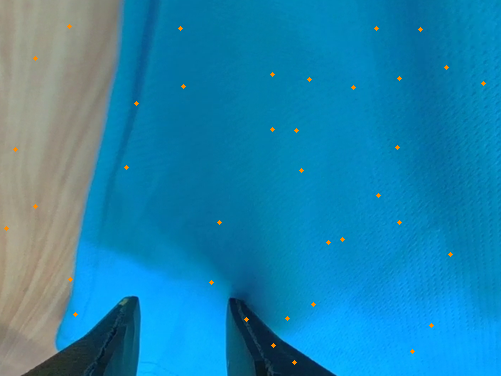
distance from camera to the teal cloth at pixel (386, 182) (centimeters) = 11.2
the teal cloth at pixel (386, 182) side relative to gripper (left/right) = right
